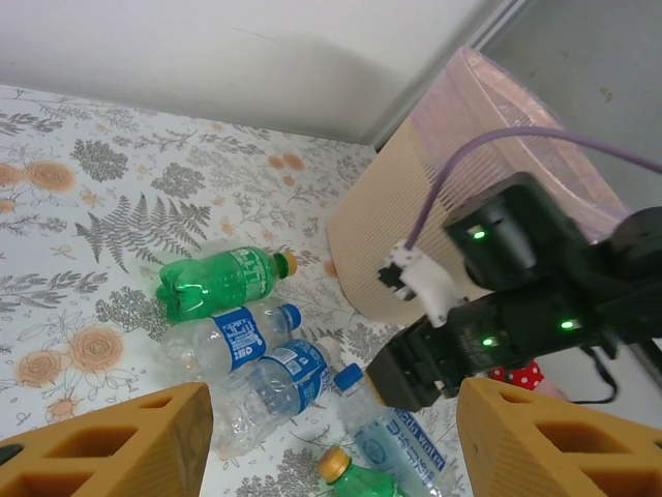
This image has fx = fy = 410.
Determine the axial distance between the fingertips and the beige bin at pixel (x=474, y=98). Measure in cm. About 35.9 centimeters along the axis.
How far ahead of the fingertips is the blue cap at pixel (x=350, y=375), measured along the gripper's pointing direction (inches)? 10.9 inches forward.
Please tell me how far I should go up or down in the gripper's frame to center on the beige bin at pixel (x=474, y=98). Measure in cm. Go 3.4 centimeters up.
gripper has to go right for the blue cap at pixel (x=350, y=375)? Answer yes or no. yes
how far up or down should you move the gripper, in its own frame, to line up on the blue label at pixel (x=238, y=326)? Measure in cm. Move 15.7 centimeters down.
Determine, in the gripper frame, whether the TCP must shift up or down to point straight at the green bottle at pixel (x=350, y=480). It's down in the gripper's frame.
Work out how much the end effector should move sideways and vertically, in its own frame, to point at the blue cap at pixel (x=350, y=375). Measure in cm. Go 2.1 centimeters right and 24.6 centimeters down.
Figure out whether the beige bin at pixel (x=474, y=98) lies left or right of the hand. Right, as far as I can tell.
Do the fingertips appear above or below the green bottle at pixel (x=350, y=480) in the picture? In the picture, the fingertips are above the green bottle at pixel (x=350, y=480).
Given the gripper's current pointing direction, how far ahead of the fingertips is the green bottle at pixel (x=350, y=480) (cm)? 17.5 centimeters or so.
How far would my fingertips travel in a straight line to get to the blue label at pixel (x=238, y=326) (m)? roughly 0.301 meters
